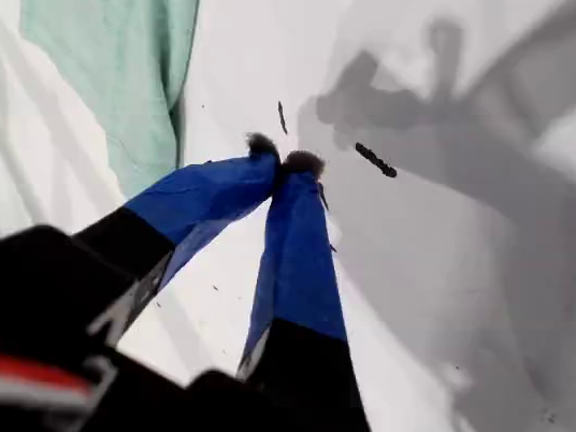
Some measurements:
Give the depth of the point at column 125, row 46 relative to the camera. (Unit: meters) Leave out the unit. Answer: 0.261
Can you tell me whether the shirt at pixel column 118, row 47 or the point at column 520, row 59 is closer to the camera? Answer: point at column 520, row 59
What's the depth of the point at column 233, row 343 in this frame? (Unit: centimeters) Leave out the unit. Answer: 26.5
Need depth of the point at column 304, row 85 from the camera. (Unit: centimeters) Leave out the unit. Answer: 17.6
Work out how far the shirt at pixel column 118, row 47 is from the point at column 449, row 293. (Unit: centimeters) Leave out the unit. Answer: 20.7
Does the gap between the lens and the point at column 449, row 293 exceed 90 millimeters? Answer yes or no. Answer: yes
